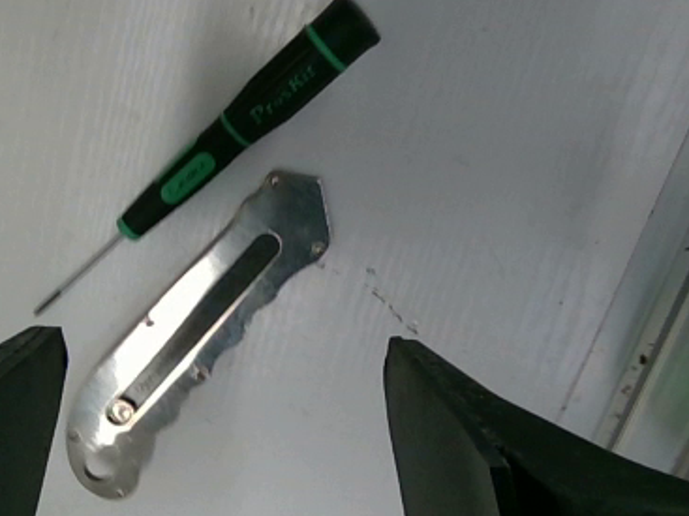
Depth of the thin green-banded screwdriver near x=231, y=143 from the viewer?
(A) 0.124 meters (B) 0.214 meters
B
Would the spot at pixel x=15, y=355 be farther from the viewpoint than the spot at pixel x=590, y=156?
(A) Yes (B) No
B
How far are the thin green-banded screwdriver near x=231, y=143 and the table near x=494, y=2 from each other?
(A) 0.173 meters (B) 0.040 meters (C) 0.083 meters (D) 0.019 meters
C
